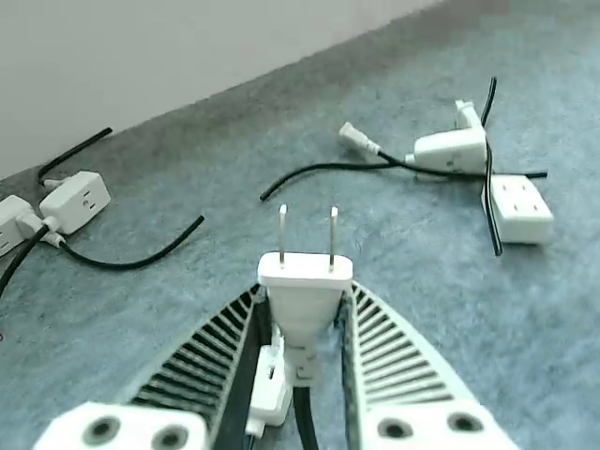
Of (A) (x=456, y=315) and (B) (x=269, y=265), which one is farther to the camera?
(A) (x=456, y=315)

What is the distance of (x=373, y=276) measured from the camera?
0.263 m

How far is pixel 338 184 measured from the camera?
33.7 cm

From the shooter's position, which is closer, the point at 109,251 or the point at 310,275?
the point at 310,275

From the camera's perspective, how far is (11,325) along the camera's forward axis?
266mm

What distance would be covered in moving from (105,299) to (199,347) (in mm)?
204

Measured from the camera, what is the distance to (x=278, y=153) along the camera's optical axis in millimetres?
381

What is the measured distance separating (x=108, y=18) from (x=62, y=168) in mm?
145

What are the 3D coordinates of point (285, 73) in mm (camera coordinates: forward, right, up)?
(506, -18, 181)

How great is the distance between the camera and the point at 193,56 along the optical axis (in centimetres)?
44.8

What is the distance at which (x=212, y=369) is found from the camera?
0.093 m

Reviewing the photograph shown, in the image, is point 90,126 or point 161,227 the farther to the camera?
point 90,126

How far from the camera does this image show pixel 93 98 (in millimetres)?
418

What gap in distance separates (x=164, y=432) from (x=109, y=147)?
1.339 ft

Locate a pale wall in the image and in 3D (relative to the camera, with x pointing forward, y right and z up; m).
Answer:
(188, 48), at (0.440, -0.115, 0.184)

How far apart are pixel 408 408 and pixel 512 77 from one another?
17.39 inches

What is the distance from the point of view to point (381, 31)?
0.562 meters

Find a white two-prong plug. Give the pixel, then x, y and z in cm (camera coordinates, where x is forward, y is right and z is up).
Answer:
(305,276), at (12.2, 0.1, -1.5)

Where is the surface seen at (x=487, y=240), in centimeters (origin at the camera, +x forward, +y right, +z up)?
(27.7, 12.2, -1.0)
